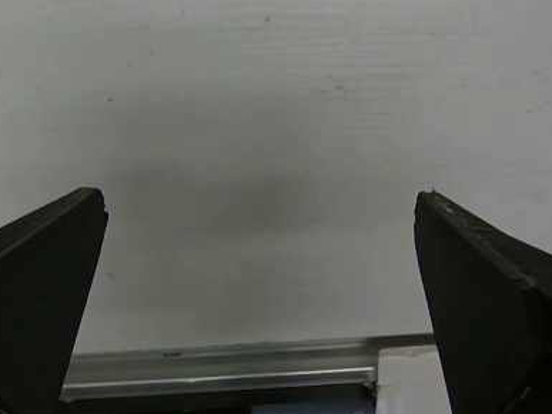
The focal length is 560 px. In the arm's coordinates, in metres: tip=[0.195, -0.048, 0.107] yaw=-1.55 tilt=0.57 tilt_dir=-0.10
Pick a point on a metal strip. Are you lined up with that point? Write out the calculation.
Metal strip: pixel (333, 363)
Spot straight below the gripper: (248, 108)
Error right in the image ≈ 0.041 m
Error up in the image ≈ -0.140 m
Image right, in the arm's axes = (cos(yaw), sin(yaw)) = (cos(-1.55), sin(-1.55)) = (0.021, -1.000)
Image up, in the arm's axes = (-sin(yaw), cos(yaw)) = (1.000, 0.021)
Move = error right × image right + error up × image up = 0.041 × (0.021, -1.000) + (-0.140) × (1.000, 0.021) = (-0.139, -0.044) m
New position = tip + move = (0.195, -0.048) + (-0.139, -0.044) = (0.056, -0.092) m
Distance to move = √((-0.139)² + (-0.044)²) = 0.146 m
Lined up (within 0.02 m)? 0.146 ≥ 0.02, so no
